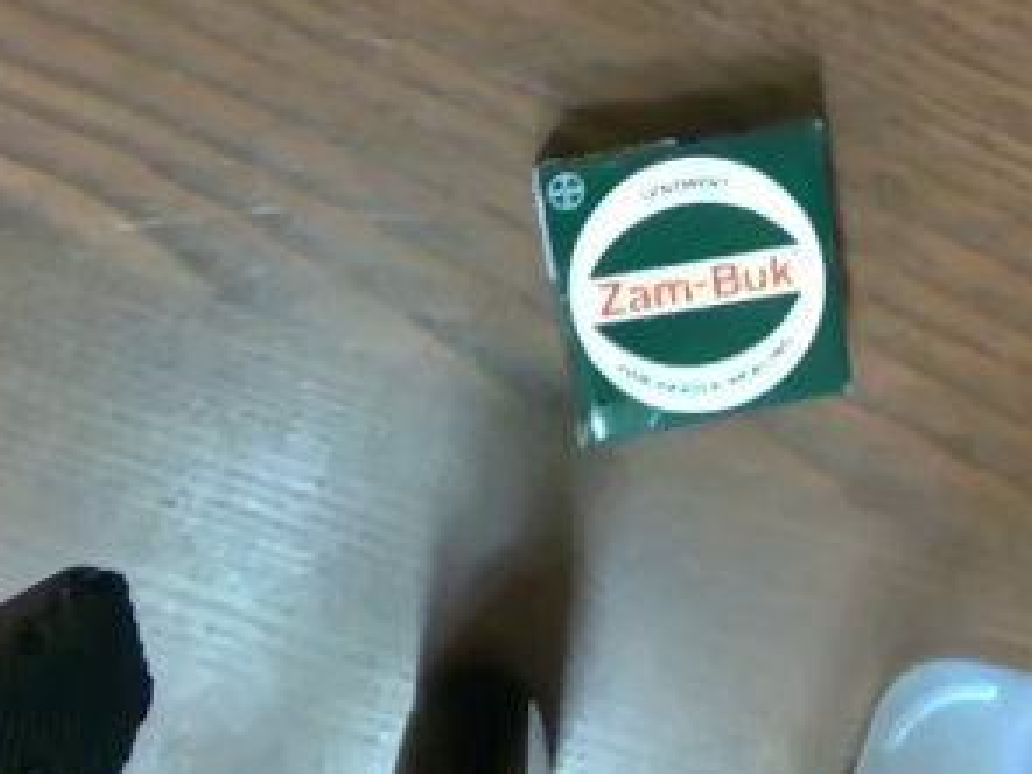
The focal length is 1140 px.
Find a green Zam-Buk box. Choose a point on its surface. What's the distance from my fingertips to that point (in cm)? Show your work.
Where the fingertips would meet: at (641, 625), depth ≈ 9.5 cm
Green Zam-Buk box: at (687, 222), depth ≈ 24.9 cm
Forward = object depth - fingertip depth = 24.9 - 9.5 = 15.4 cm
Right of the fingertips ≈ 0.8 cm
Down from the fingertips ≈ -3.4 cm
Distance = sqrt(forward^2 + right^2 + down^2) = sqrt(15.4^2 + 0.8^2 + (-3.4)^2) = 15.8 cm
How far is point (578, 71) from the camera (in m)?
0.268
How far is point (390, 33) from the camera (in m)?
0.263
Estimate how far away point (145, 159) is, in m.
0.262
